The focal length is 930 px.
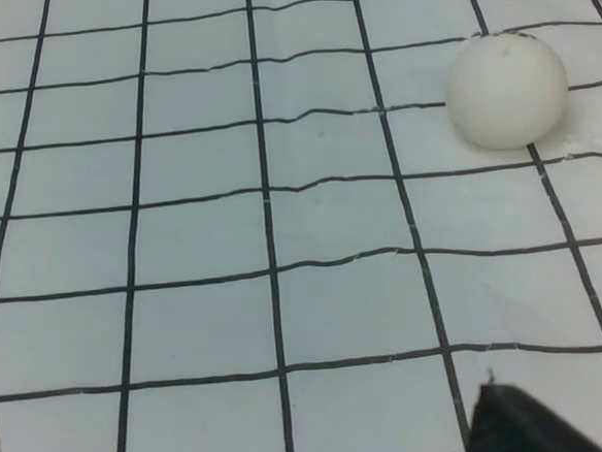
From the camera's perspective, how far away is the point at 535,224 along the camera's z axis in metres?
0.318

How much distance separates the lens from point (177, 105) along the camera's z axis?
374 mm

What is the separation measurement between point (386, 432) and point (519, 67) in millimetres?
131

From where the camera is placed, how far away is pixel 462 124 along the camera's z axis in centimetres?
33.6

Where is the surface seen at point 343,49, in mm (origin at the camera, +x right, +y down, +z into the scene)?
(18, -74, 393)

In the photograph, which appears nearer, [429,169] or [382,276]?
[382,276]

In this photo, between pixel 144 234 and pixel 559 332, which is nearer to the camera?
pixel 559 332

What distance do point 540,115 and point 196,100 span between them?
134 mm

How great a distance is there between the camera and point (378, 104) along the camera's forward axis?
1.204 ft

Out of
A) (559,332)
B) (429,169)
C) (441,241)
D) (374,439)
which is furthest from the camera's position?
(429,169)

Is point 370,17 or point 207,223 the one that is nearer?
point 207,223

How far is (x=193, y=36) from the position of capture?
1.336 feet

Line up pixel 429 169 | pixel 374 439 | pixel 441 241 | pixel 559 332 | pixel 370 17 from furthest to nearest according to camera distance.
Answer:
1. pixel 370 17
2. pixel 429 169
3. pixel 441 241
4. pixel 559 332
5. pixel 374 439

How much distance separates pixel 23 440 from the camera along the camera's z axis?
270 mm

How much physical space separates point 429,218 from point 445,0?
0.438ft

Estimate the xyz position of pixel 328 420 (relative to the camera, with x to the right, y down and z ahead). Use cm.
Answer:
(0.8, 5.6, 27.0)

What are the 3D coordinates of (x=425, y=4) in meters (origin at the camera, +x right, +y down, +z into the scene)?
(0.054, -0.097, 0.413)

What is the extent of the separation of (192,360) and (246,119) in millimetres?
116

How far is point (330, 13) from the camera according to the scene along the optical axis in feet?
1.353

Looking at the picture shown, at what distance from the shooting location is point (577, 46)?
384mm

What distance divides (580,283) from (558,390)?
4.1 cm

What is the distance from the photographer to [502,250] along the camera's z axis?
31.1cm

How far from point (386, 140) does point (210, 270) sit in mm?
87
